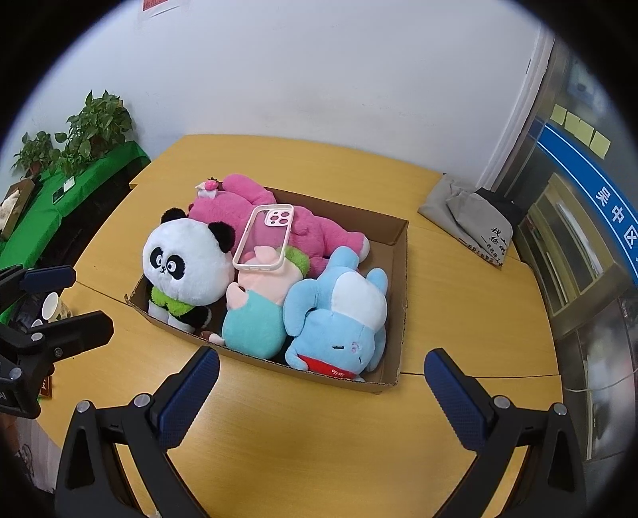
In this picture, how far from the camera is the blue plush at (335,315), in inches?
about 12.8 in

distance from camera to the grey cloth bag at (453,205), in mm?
about 604 mm

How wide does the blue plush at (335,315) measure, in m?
about 0.153 m

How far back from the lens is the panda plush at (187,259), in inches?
about 12.0 in

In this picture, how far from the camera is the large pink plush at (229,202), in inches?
about 16.4 in

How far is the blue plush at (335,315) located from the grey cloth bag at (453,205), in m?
about 0.518 m

